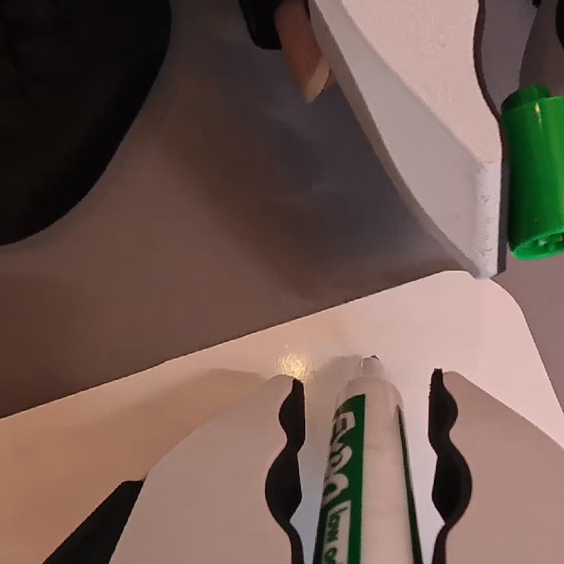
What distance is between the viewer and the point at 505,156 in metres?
0.10

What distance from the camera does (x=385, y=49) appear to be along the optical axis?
0.10m

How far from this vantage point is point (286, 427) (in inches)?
4.36

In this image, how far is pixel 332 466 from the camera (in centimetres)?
9.8

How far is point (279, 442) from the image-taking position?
0.327 ft

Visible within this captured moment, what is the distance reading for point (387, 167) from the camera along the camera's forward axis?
109 mm

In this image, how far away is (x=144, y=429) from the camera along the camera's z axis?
6.54 inches

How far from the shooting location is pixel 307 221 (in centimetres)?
18.9
